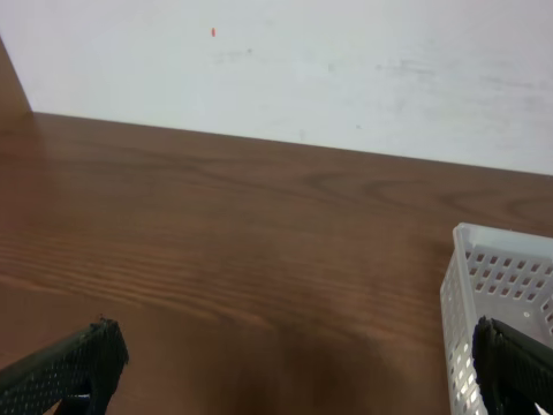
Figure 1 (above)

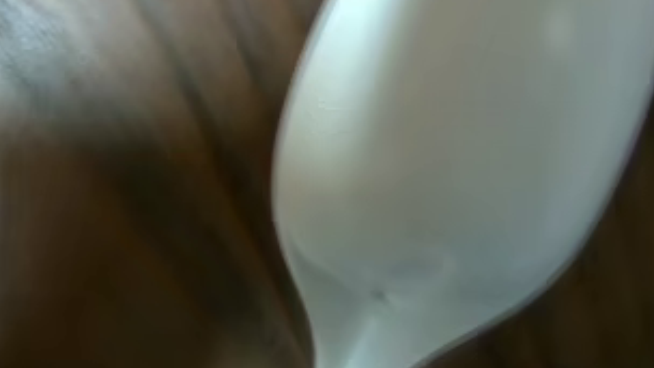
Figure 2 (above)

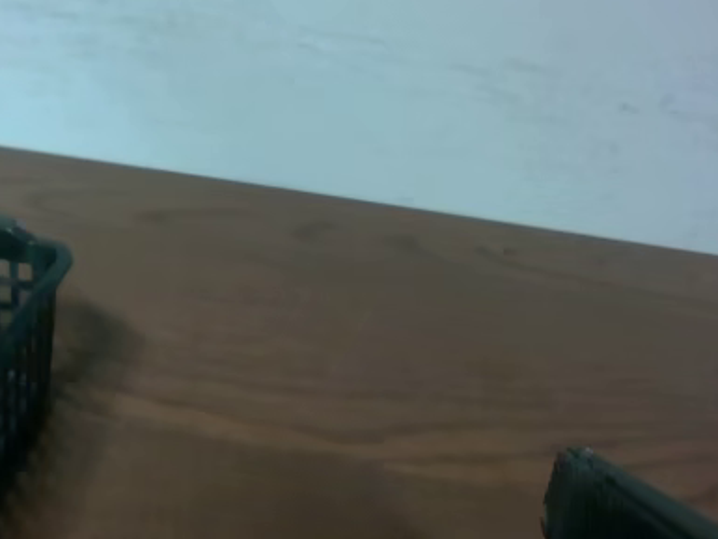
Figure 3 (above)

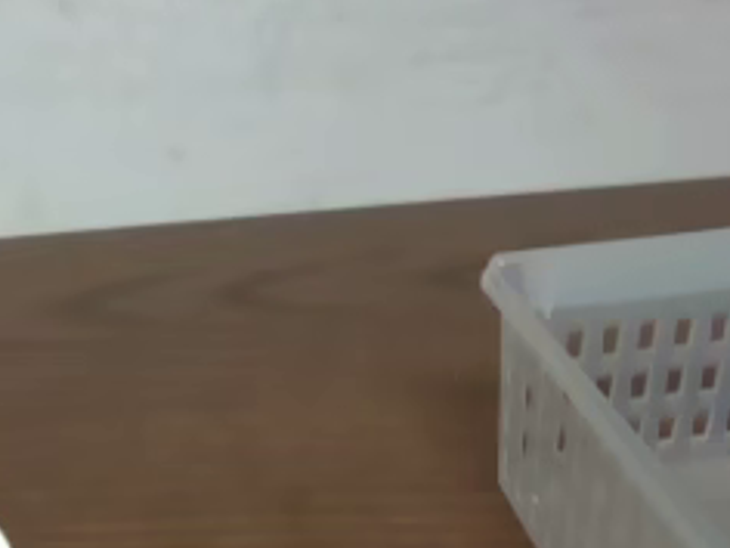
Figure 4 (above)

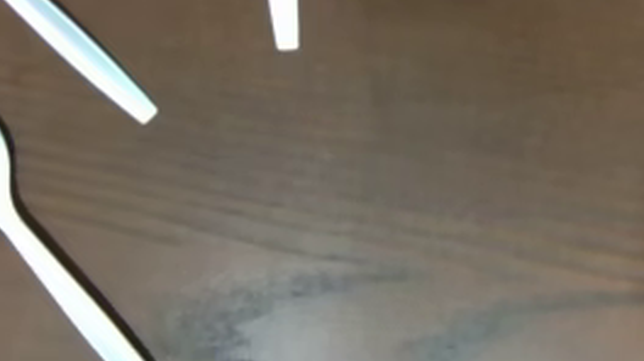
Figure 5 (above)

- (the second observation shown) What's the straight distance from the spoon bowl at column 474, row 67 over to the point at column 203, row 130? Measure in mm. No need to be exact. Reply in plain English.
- The direct distance between the spoon bowl at column 474, row 67 and the point at column 203, row 130 works out to 30 mm.
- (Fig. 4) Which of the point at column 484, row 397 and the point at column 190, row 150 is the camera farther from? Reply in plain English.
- Between the point at column 190, row 150 and the point at column 484, row 397, the one that lies farther from the camera is the point at column 190, row 150.
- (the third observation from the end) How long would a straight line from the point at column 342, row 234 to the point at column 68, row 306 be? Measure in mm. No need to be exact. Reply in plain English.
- In the real scene, the point at column 342, row 234 and the point at column 68, row 306 are separated by 256 mm, point to point.
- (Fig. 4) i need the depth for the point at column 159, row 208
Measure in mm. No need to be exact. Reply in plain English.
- The point at column 159, row 208 lies at roughly 604 mm from the camera.
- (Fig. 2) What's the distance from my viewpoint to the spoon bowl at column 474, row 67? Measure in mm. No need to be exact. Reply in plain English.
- The z-distance from the camera to the spoon bowl at column 474, row 67 is 78 mm.
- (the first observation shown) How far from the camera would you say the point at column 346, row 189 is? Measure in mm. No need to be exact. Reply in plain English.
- The distance from the camera to the point at column 346, row 189 is 540 mm.
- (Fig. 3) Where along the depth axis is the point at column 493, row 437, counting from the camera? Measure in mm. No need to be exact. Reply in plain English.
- Along the camera's viewing axis, the point at column 493, row 437 is 370 mm out.
